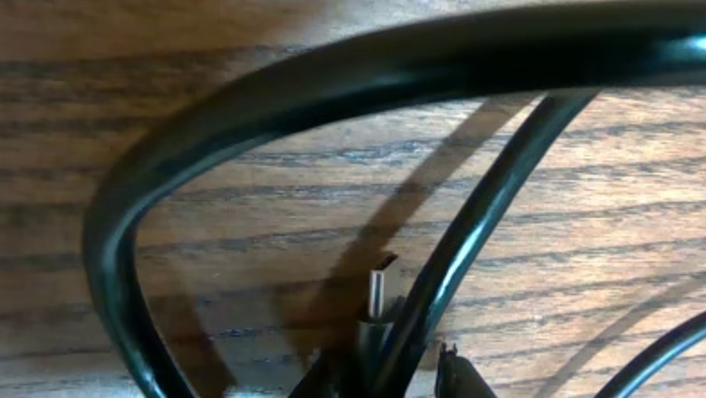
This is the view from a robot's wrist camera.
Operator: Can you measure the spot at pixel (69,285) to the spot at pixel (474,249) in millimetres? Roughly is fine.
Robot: 57
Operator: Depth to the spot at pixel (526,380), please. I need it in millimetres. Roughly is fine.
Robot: 109
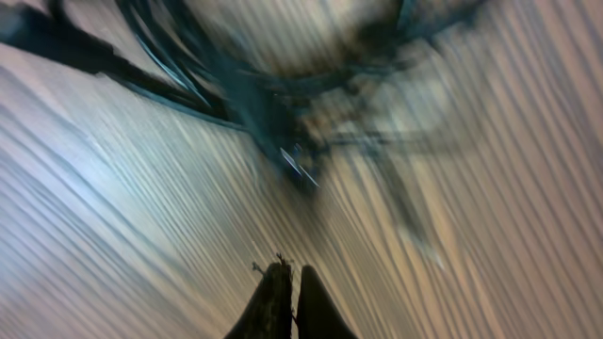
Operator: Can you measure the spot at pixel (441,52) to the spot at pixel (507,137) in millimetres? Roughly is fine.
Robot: 67
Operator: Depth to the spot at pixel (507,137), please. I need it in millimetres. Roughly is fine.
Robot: 181
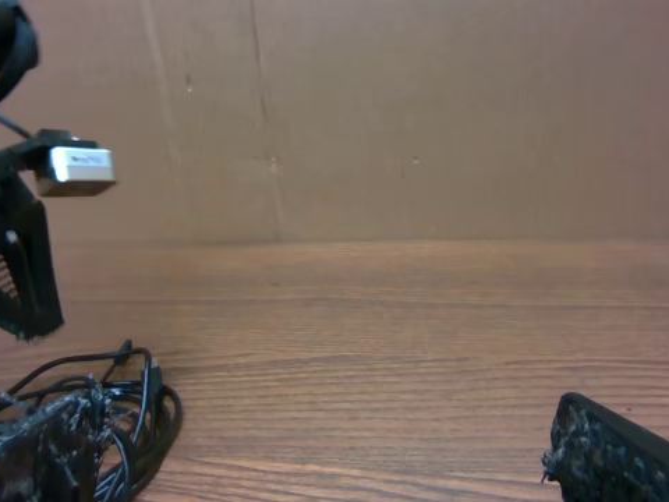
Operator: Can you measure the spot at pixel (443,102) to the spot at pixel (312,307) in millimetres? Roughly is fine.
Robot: 300
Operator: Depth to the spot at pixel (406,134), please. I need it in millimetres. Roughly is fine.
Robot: 580
